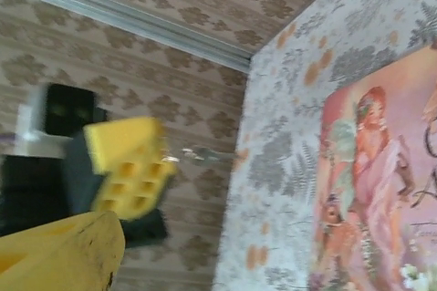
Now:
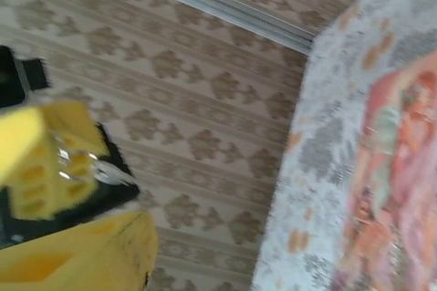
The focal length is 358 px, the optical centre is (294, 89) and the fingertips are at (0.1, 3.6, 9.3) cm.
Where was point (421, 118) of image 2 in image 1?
[375, 127]
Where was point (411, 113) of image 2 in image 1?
[366, 124]
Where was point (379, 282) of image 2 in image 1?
[355, 275]
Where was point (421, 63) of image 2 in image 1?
[369, 79]
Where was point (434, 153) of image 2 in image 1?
[391, 157]
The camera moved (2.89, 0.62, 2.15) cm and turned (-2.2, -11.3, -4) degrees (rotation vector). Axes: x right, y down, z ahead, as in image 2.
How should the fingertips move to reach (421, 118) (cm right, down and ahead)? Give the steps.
Match in image 1: (375, 127)
Lens distortion: small
Without the rotation = (375, 127) rotated by (2.2, 11.3, 4) degrees = (451, 124)
Disparity in x = 451 − 421 = 30 px
Pixels from centre = 451 − 294 = 157 px
Depth = (focal length × move right − pixels from centre × move ahead) ÷ disparity = (358 × 2.89 − 157 × 2.15) ÷ 30 = (1034.62 − 337.55) ÷ 30 = 697.07 ÷ 30 = 23.2 cm
Right of the camera = (x − centre x) × depth ÷ focal length = (421 − 294) × 23.2 ÷ 358 = 8.2 cm
Down from the camera = (y − centre y) × depth ÷ focal length = (118 − 89) × 23.2 ÷ 358 = 1.9 cm
From the fingertips = (right, down, depth) − fingertips = (8.2, 1.9, 23.2) − (0.1, 3.6, 9.3) = (8.1, -1.7, 13.9) cm
Between the fingers? no
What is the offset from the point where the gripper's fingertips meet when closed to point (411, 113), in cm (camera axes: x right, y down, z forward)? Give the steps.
Match in image 1: (366, 124)
Lens distortion: small
Without the rotation = (366, 124) rotated by (2.2, 11.3, 4) degrees = (441, 120)
Disparity in x = 441 − 411 = 30 px
Pixels from centre = 441 − 294 = 147 px
Depth = (focal length × move right − pixels from centre × move ahead) ÷ disparity = (358 × 2.89 − 147 × 2.15) ÷ 30 = (1034.62 − 316.05) ÷ 30 = 718.57 ÷ 30 = 24.0 cm
Right of the camera = (x − centre x) × depth ÷ focal length = (411 − 294) × 24.0 ÷ 358 = 7.8 cm
Down from the camera = (y − centre y) × depth ÷ focal length = (113 − 89) × 24.0 ÷ 358 = 1.6 cm
From the fingertips = (right, down, depth) − fingertips = (7.8, 1.6, 24.0) − (0.1, 3.6, 9.3) = (7.7, -2.0, 14.7) cm
Between the fingers? no
